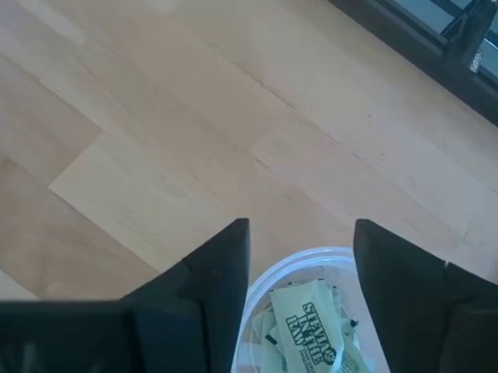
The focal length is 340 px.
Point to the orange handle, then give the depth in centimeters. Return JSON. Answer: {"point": null, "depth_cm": null}
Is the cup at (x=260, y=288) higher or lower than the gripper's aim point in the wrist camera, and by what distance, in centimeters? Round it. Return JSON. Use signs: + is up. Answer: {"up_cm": -4}
